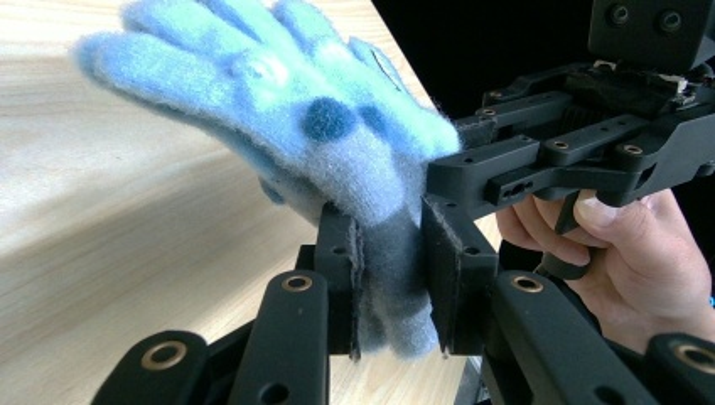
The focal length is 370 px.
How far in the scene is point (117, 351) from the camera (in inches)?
5.17

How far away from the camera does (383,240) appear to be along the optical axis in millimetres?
87

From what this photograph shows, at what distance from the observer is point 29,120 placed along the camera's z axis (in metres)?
0.140

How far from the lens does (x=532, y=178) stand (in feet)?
0.415

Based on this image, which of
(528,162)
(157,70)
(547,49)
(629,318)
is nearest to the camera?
(157,70)

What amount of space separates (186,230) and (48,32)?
0.104 m

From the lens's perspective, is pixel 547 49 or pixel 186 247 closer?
pixel 186 247

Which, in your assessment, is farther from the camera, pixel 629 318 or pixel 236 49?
pixel 629 318

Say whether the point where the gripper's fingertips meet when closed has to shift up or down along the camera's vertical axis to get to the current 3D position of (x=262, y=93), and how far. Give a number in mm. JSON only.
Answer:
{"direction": "up", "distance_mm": 33}

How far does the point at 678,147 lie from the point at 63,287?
22.6cm

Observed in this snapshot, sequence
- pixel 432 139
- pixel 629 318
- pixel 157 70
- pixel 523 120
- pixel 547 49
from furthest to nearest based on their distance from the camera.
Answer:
pixel 547 49
pixel 629 318
pixel 523 120
pixel 432 139
pixel 157 70

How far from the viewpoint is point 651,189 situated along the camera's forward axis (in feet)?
0.453

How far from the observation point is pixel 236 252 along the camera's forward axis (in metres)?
0.183

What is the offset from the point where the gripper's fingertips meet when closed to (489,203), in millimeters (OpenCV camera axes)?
(38, -7, 19)

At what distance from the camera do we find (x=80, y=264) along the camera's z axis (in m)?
0.134

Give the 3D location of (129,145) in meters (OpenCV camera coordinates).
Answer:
(-0.103, -0.026, 0.164)

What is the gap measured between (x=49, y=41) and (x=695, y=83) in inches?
10.51

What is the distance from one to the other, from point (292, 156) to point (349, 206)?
0.058 feet

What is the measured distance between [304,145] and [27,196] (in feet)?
0.381

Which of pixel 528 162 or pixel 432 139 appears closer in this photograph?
pixel 432 139

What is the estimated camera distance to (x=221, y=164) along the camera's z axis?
197mm

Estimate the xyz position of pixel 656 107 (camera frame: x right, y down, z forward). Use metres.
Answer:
(0.112, -0.036, 0.136)

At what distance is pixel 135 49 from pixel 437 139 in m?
0.081

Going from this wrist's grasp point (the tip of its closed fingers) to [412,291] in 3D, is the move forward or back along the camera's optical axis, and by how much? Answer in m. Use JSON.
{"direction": "back", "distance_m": 0.024}

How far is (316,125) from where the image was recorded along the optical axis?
0.281 ft

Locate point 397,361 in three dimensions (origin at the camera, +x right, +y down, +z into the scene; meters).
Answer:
(0.025, 0.102, 0.235)

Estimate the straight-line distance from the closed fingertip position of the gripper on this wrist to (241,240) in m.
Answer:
0.102
